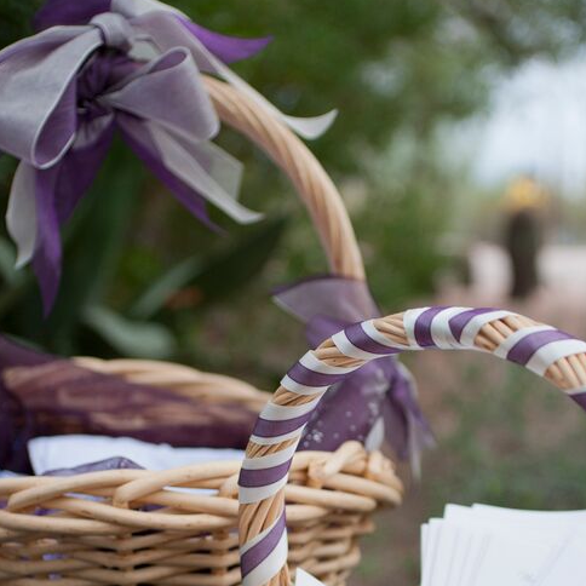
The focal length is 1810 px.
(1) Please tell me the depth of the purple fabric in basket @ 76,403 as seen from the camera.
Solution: 116.9 cm.
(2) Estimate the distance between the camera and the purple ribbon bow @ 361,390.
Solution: 106.8 cm.
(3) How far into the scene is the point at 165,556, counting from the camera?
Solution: 91.8 cm.
